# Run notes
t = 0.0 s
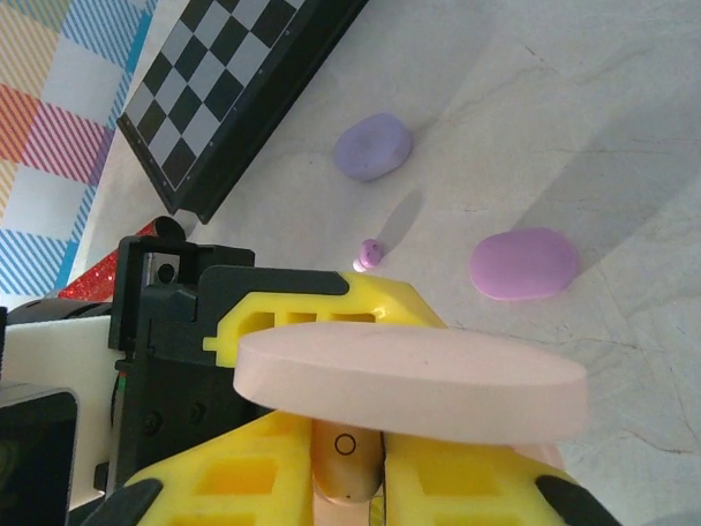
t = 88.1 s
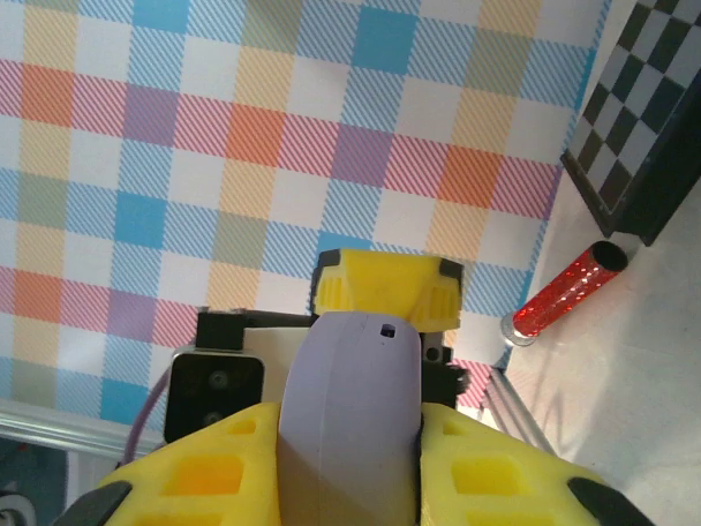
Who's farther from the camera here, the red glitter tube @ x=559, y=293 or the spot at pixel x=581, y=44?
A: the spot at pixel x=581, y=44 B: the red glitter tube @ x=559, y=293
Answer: A
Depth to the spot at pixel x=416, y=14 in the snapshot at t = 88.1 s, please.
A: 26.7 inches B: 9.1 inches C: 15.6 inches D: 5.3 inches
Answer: A
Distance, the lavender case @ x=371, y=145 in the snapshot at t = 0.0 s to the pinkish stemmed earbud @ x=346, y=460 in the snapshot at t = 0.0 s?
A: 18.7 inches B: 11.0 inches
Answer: B
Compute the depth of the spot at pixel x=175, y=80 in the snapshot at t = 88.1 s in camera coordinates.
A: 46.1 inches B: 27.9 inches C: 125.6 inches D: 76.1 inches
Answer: B
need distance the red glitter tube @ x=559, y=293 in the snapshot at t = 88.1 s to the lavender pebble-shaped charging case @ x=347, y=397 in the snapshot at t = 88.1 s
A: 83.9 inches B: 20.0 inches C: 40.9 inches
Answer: B
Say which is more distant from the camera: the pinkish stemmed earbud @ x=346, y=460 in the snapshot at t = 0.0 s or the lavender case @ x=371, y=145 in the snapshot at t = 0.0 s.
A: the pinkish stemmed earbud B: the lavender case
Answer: B
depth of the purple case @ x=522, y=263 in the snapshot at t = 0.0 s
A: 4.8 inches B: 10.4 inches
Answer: B
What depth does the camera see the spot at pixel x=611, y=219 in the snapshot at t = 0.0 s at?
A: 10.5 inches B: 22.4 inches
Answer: A
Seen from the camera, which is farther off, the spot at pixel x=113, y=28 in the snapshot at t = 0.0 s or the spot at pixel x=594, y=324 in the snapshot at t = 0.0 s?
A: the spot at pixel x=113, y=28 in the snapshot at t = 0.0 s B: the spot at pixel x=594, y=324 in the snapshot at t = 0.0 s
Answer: A
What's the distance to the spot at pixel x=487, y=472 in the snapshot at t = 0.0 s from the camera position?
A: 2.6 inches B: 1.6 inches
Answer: A
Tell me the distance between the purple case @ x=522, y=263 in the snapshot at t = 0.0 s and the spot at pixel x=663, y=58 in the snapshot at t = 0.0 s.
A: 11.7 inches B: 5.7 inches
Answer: B
